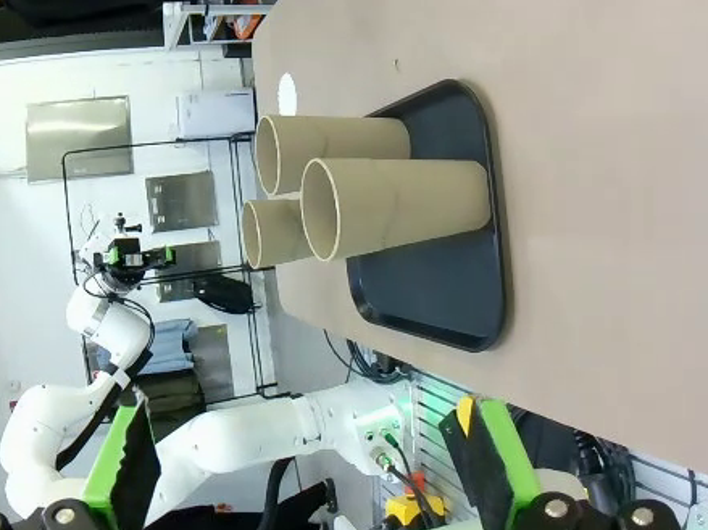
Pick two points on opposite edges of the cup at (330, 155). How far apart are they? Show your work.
Actual size: about 17.0 cm
Opposite edges: (255, 155), (408, 155)
Size in pixels = 408 - 255 = 153 px
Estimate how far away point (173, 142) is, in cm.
430.2
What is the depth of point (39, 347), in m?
4.003
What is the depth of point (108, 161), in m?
4.156
